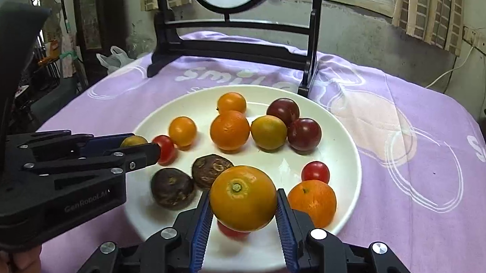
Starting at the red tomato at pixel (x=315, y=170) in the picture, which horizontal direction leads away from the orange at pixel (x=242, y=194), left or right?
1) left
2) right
2
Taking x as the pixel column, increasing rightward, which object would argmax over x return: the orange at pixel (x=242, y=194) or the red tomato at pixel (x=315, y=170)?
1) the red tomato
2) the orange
1
